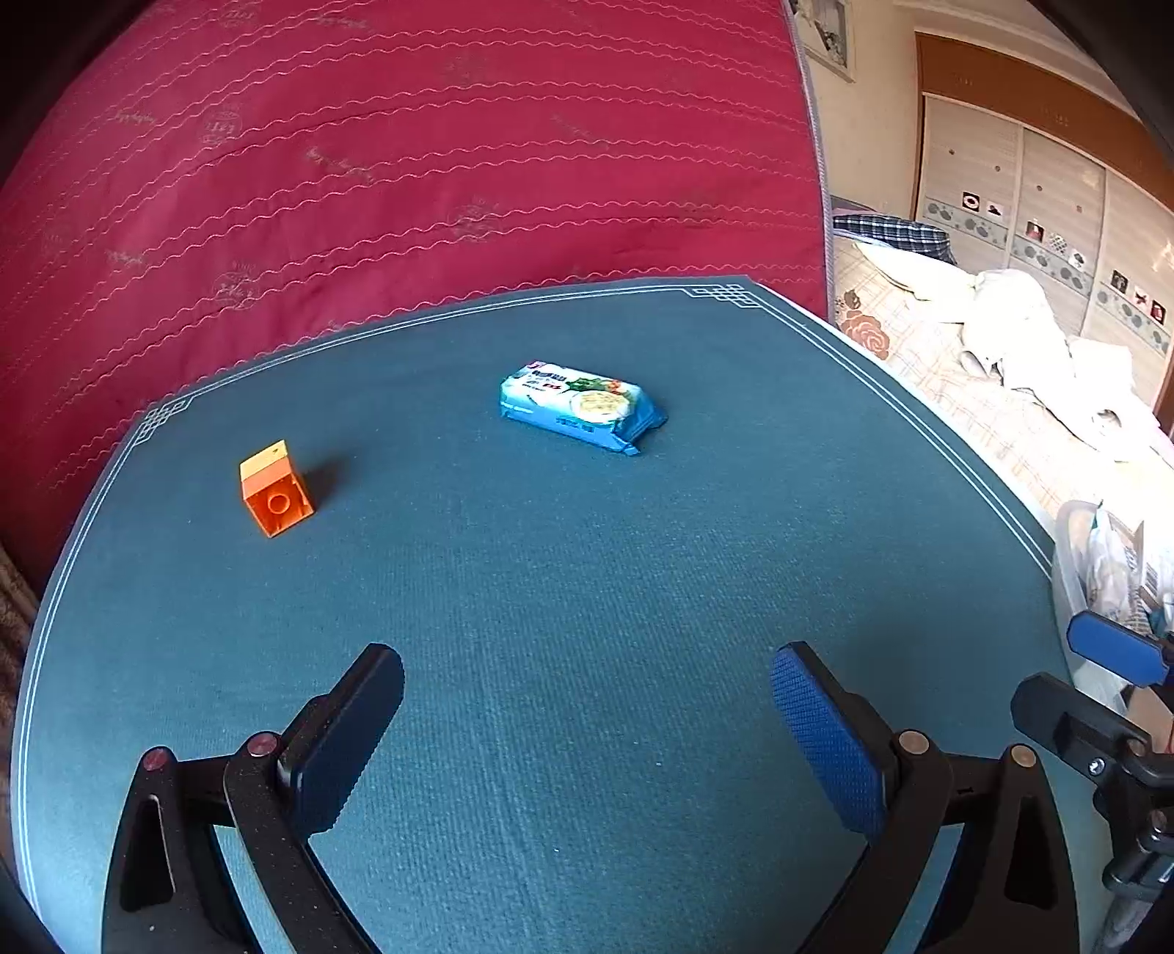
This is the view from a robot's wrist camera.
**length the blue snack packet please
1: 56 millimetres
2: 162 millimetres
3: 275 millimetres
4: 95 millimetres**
4: 95 millimetres

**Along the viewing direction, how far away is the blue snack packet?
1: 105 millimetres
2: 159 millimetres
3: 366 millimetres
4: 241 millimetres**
4: 241 millimetres

